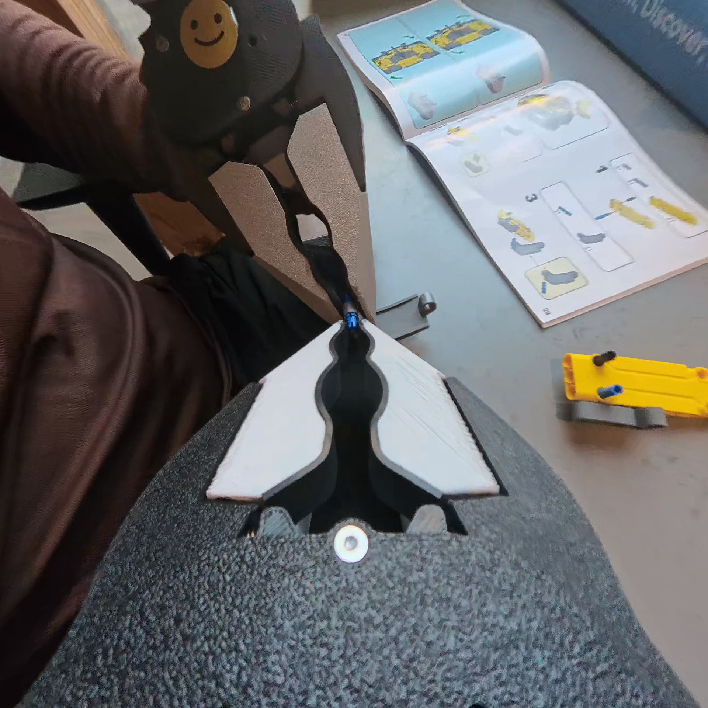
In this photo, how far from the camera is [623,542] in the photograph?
129mm

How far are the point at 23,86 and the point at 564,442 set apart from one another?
1.367ft

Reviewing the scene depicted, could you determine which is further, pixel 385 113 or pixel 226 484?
pixel 385 113

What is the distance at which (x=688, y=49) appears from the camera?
0.20 metres

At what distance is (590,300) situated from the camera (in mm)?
170

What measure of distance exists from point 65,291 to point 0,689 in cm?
21.2

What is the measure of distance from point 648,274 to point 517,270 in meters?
0.07

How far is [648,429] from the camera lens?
143 millimetres

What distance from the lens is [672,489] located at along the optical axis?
0.438 feet

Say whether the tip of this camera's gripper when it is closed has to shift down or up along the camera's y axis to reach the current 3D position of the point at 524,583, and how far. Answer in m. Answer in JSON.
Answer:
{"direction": "down", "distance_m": 0.050}

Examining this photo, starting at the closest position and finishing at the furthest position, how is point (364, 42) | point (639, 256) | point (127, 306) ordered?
point (639, 256) → point (127, 306) → point (364, 42)

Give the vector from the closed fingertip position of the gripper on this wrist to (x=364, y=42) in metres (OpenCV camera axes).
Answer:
(0.010, -0.294, 0.141)

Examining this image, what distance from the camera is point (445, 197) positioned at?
214 millimetres

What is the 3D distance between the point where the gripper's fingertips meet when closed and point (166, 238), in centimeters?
97.7

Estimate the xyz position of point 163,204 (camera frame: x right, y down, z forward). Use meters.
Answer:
(-0.507, -0.398, 0.789)

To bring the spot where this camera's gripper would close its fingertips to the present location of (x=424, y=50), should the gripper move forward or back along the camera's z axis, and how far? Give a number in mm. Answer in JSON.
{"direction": "forward", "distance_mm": 115}

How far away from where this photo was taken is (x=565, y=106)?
214 mm

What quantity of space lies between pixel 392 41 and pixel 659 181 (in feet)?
0.88

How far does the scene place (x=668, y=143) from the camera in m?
0.20

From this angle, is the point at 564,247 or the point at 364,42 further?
the point at 364,42

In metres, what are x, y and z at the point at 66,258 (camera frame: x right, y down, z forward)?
(-0.192, -0.064, 0.198)

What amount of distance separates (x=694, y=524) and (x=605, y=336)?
9.0cm

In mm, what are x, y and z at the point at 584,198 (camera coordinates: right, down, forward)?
(151, -101, 194)

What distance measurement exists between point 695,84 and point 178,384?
418mm

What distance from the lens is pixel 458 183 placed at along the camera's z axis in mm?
207

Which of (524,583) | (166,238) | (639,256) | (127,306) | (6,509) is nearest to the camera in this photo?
(524,583)

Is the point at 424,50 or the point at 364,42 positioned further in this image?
the point at 364,42
